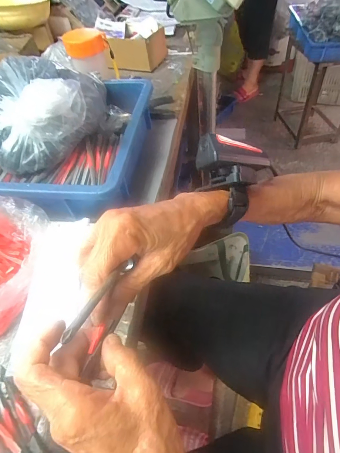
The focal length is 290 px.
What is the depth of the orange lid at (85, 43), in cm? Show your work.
Endpoints: (62, 43), (107, 43)
Actual size ≈ 8.4 cm
Apparent size = 107 − 62 = 45 px
Distance from the camera = focal length × actual size ÷ apparent size = 290 × 8.4 ÷ 45 = 54.1 cm
